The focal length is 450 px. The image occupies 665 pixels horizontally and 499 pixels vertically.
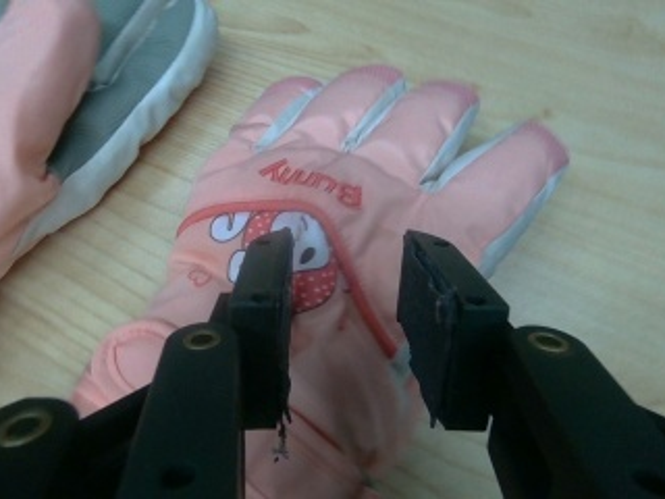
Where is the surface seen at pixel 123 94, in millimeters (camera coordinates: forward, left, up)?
(159, 76, 56)

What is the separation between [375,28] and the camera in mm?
216

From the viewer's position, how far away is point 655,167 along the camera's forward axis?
19.5 cm

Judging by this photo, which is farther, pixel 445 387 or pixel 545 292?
pixel 545 292

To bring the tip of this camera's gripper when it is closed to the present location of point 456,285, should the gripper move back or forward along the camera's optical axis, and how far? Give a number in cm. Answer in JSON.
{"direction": "back", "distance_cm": 3.3}

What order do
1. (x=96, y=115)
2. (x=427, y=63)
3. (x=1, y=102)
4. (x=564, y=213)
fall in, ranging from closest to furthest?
(x=1, y=102)
(x=96, y=115)
(x=564, y=213)
(x=427, y=63)

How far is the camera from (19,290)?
152 millimetres

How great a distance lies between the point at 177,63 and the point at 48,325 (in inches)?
4.13

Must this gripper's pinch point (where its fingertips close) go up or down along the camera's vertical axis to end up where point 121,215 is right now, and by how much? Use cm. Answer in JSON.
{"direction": "up", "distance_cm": 2.2}

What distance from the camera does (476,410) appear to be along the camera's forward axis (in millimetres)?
78

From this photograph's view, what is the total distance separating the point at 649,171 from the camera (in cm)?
19.4

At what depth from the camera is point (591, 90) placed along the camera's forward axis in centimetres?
21.0

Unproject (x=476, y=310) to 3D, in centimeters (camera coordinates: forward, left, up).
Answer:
(7.4, -2.3, -1.0)

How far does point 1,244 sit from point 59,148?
1.51 inches

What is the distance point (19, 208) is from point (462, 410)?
0.13m

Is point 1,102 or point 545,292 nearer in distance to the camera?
point 1,102

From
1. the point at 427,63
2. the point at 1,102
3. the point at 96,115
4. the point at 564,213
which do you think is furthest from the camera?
the point at 427,63

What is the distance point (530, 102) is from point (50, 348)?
0.708 feet

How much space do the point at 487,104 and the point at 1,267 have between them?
0.20 metres

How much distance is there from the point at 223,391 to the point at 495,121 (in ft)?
0.59

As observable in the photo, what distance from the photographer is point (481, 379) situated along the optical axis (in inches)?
3.03

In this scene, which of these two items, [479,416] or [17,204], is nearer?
[479,416]

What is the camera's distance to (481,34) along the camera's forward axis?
0.22m

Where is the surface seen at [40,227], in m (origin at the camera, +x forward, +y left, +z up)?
(0.144, 0.098, 0.007)

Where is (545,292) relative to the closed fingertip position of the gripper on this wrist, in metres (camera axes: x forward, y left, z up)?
(0.057, -0.076, -0.007)

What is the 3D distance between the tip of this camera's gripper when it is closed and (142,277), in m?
0.08

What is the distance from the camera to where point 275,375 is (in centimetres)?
7.6
